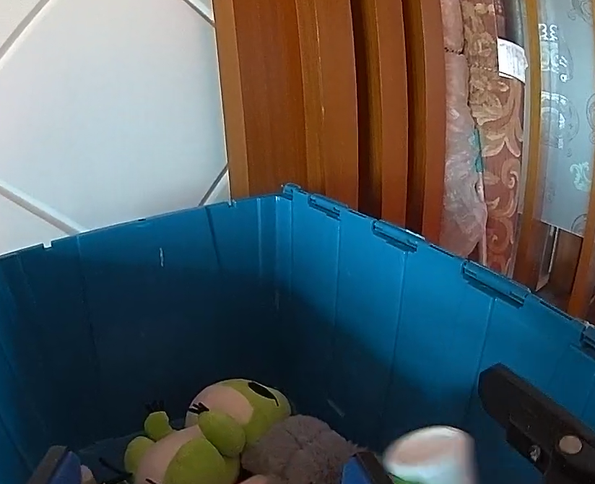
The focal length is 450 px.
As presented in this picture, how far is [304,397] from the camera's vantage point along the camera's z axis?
1.881 feet

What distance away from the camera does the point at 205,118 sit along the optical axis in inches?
28.09

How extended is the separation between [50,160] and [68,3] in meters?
0.245

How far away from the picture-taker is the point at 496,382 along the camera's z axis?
13.5 cm

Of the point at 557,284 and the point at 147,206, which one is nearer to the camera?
the point at 147,206

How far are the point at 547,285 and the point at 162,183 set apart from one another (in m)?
2.723

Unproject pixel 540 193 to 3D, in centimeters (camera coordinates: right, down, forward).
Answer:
(73.5, -17.9, 119.7)

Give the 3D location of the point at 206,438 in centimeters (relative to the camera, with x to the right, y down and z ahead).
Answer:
(-8.8, 19.5, 40.6)

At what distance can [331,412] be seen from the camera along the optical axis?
1.704 ft

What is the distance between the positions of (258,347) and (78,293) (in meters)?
0.260

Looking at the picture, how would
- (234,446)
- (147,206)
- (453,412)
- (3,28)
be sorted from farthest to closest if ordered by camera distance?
(147,206), (3,28), (234,446), (453,412)

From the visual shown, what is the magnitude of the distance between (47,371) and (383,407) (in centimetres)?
39.3

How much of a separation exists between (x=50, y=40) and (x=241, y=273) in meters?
0.436

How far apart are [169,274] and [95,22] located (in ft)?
1.315

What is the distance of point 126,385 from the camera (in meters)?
0.515

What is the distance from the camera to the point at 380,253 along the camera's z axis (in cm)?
42.8

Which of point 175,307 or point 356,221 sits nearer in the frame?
point 356,221

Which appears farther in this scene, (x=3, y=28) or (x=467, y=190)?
(x=467, y=190)

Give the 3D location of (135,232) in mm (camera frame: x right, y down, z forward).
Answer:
(-185, -14, 491)

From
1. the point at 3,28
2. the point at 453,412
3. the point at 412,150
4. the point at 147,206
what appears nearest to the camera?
the point at 453,412

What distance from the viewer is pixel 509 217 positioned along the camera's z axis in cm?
105.3

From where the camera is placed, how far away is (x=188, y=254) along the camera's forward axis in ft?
1.740

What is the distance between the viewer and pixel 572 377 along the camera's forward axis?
257mm
